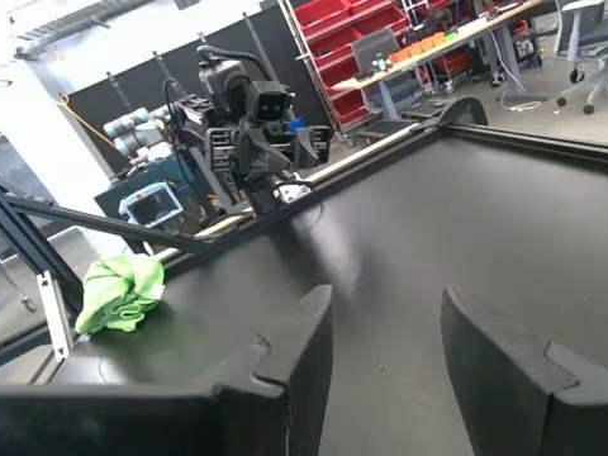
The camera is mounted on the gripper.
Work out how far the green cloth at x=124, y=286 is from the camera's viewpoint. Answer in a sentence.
I'd say 614 mm.
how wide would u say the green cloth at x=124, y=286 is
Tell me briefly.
Maybe 114 mm.
